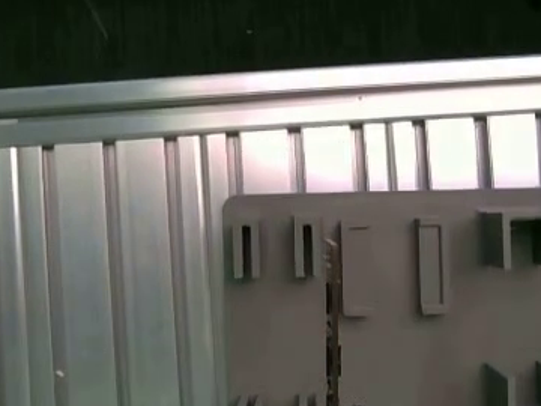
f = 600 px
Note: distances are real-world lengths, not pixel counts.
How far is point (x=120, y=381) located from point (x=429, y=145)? 24.5 centimeters
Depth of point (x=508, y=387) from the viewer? 32.8 centimeters
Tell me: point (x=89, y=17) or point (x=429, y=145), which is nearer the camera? point (x=429, y=145)
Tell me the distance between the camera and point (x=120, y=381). 37.9 centimeters
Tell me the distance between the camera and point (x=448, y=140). 37.4 centimeters
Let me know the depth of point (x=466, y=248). 36.6 centimeters
